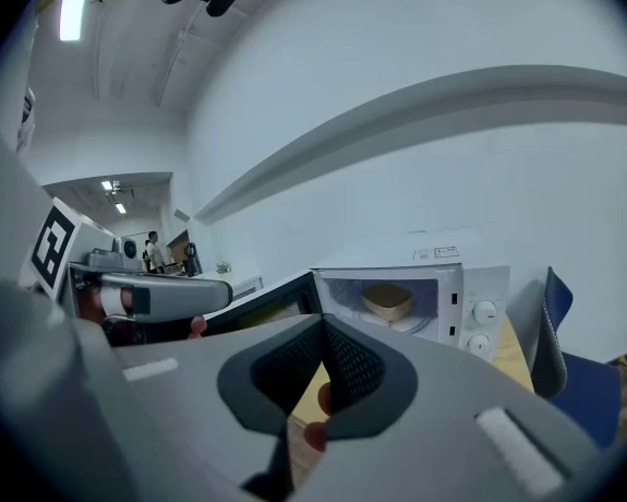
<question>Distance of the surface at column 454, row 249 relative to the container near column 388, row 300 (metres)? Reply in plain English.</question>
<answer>About 0.242 m, straight-line.</answer>
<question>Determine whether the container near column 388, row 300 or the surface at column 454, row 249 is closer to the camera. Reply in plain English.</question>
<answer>I'd say the surface at column 454, row 249.</answer>
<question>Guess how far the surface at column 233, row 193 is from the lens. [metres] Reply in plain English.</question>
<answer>About 1.371 m.</answer>
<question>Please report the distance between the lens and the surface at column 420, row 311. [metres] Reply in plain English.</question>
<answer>The depth is 0.414 m.</answer>
